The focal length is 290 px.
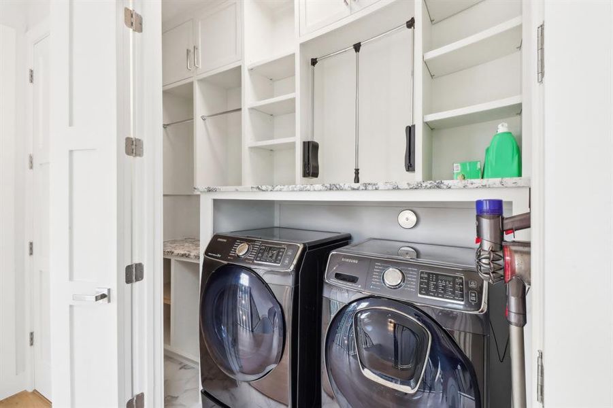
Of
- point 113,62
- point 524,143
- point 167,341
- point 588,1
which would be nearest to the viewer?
point 588,1

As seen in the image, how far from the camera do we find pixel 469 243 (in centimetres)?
146

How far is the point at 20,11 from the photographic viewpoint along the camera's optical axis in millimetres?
2078

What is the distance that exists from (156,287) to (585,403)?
1507 mm

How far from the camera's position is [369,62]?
191 centimetres

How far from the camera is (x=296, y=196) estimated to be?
133 cm

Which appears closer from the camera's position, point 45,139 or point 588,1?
point 588,1

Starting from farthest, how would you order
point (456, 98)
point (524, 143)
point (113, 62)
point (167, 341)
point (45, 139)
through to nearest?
point (167, 341), point (45, 139), point (456, 98), point (113, 62), point (524, 143)

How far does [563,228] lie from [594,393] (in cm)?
25

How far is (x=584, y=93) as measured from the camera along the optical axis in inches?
17.3

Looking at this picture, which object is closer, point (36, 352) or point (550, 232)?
point (550, 232)

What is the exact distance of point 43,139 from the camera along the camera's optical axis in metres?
1.97

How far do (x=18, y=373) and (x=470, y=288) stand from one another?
2.91 metres

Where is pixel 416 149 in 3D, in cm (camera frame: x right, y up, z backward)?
(56, 28, -147)

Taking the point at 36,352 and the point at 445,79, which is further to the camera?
the point at 36,352

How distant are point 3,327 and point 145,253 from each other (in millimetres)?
1553

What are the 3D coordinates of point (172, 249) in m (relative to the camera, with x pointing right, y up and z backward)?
(-1.05, -0.36, -2.26)

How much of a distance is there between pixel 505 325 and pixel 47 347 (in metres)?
2.71

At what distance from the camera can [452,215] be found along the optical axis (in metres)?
1.50

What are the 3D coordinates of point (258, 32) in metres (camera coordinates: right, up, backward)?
(-0.38, 1.34, -2.26)

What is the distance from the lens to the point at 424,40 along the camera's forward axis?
4.81 feet

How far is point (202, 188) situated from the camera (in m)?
1.64

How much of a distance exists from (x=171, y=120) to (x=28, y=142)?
1087 millimetres
